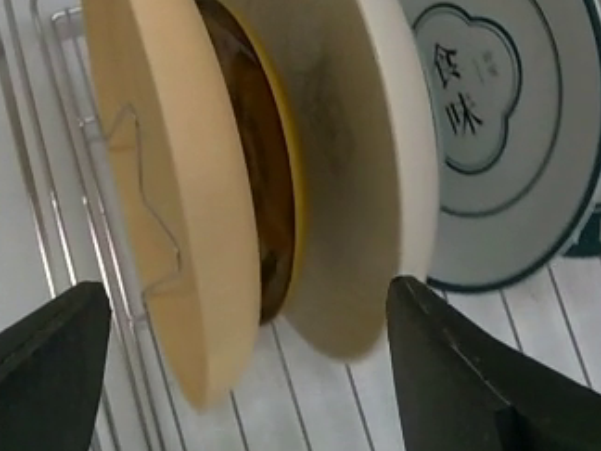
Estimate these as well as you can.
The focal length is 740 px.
Between the point at 167,73 and the point at 288,240, the one lying at greater depth is the point at 288,240.
Between the point at 32,409 and the point at 134,15, the one lying at greater depth is the point at 134,15.
Between the point at 353,305 and the point at 566,390, the one lying at greater depth is the point at 353,305.
The z-distance from the camera to the point at 375,77 is 21.9 cm.
